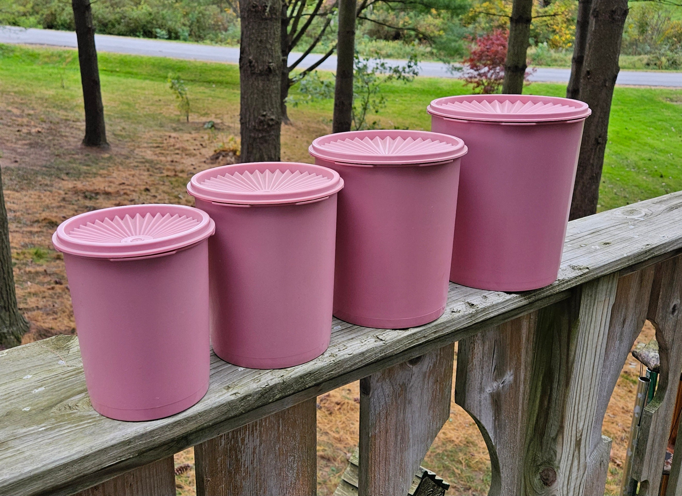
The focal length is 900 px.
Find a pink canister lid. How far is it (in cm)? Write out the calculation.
Position in the image: (508, 108)
Opposite edges: (428, 107), (590, 111)
Apparent size = sqrt((590 - 428)^2 + (111 - 107)^2) = 162 px
Physical size ≈ 17.7 cm
Distance from the camera = focal length * physical size / apparent size = 900 * 17.7 / 162 = 98.3 cm
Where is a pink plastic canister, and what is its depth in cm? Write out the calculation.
Position in the image: (140, 306)
Opposite edges: (132, 206), (150, 419)
Apparent size = sqrt((150 - 132)^2 + (419 - 206)^2) = 214 px
Physical size ≈ 17.3 cm
Distance from the camera = focal length * physical size / apparent size = 900 * 17.3 / 214 = 72.8 cm
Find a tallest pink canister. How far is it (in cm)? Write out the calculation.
Position in the image: (511, 186)
Opposite edges: (506, 289), (515, 95)
Apparent size = sqrt((515 - 506)^2 + (289 - 95)^2) = 194 px
Physical size ≈ 20.6 cm
Distance from the camera = focal length * physical size / apparent size = 900 * 20.6 / 194 = 95.6 cm
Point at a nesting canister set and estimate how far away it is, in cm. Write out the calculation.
Position in the image: (318, 246)
Opposite edges: (81, 332), (576, 156)
Apparent size = sqrt((576 - 81)^2 + (332 - 156)^2) = 525 px
Physical size ≈ 48.0 cm
Distance from the camera = focal length * physical size / apparent size = 900 * 48.0 / 525 = 82.3 cm
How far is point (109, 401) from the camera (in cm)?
74.2
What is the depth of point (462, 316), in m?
0.93
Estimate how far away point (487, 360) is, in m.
1.04
